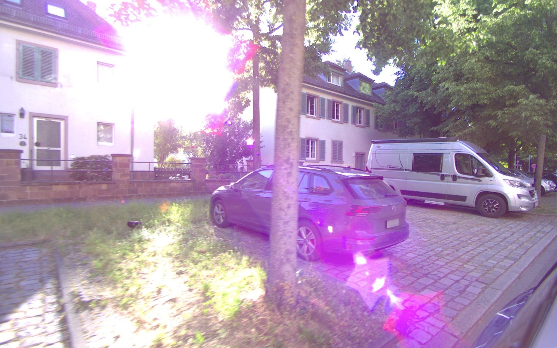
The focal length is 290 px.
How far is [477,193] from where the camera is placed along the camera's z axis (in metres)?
9.26

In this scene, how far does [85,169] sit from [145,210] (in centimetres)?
718

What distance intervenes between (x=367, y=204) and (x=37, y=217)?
6284 millimetres

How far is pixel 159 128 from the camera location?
65.1ft

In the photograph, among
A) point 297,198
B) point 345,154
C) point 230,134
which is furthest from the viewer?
point 345,154

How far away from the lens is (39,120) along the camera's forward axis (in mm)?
12067

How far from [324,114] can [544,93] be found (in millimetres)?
11015

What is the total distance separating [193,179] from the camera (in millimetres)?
12059

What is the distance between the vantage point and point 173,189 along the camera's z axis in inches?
454

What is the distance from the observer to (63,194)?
365 inches

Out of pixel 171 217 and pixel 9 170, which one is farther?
pixel 9 170

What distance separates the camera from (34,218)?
18.7 feet

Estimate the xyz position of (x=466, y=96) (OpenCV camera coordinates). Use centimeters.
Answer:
(717, -266, 1078)

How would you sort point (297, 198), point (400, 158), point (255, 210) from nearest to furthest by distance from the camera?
point (297, 198)
point (255, 210)
point (400, 158)

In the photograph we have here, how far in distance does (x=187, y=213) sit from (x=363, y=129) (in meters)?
18.7

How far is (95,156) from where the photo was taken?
40.4 feet

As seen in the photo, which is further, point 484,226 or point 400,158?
point 400,158

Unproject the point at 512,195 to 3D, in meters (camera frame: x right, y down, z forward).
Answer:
(7.10, 0.70, 8.59)

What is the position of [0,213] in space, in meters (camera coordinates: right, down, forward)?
(-5.82, 0.88, 6.11)

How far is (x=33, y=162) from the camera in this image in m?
11.8

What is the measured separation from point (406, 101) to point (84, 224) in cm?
1773

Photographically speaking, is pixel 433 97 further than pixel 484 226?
Yes

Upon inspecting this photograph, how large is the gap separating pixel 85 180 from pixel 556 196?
24163 millimetres
